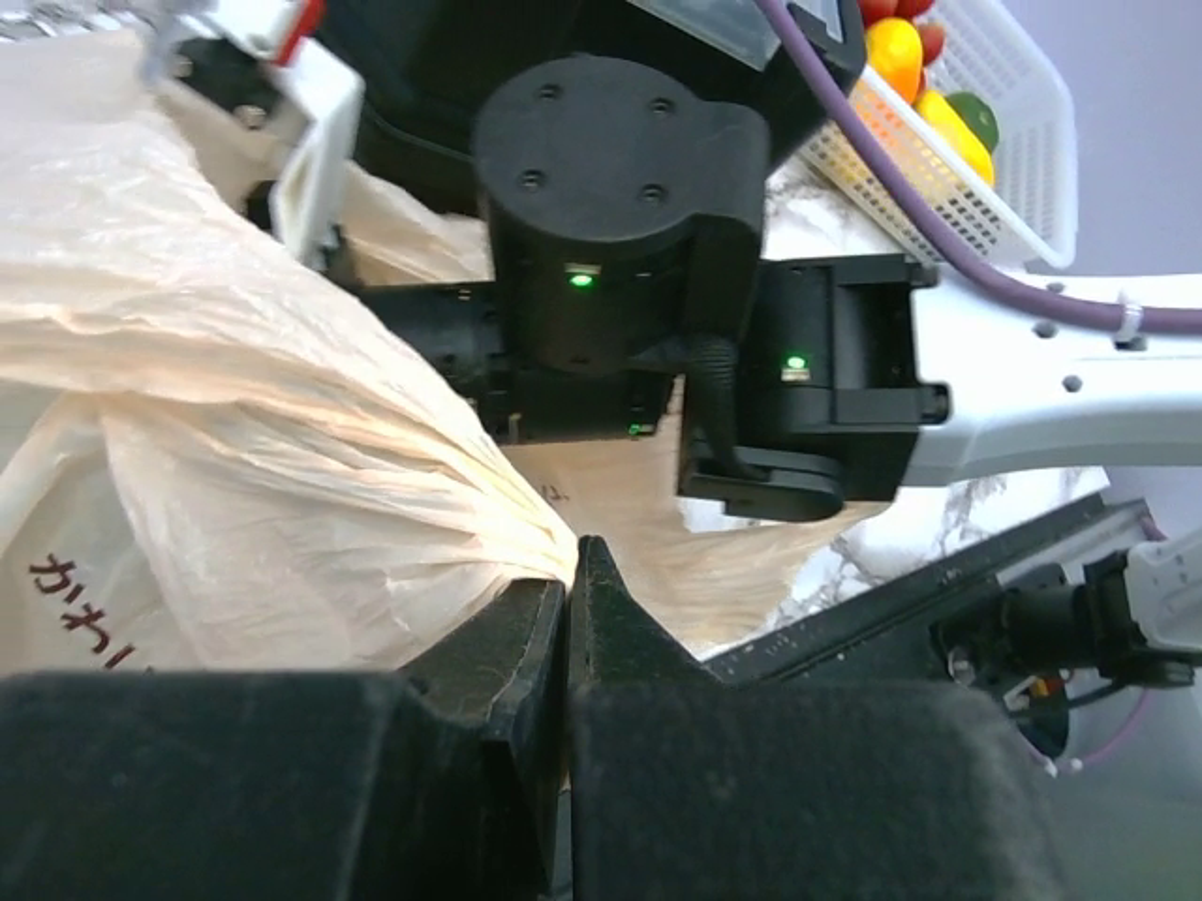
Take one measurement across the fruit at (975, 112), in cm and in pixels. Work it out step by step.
Physical span ≈ 5.9 cm
Endpoints: (958, 92), (998, 139)
Apparent span = √((998 - 958)² + (139 - 92)²) = 62 px
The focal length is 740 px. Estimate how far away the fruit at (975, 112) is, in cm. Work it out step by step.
Distance from the camera = focal length · physical span / apparent span = 740 · 5.9 / 62 = 70.4 cm
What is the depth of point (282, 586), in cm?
12.9
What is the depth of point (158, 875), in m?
0.027
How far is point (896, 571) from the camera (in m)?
0.538
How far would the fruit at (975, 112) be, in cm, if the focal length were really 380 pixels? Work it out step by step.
Distance from the camera = focal length · physical span / apparent span = 380 · 5.9 / 62 = 36.2 cm
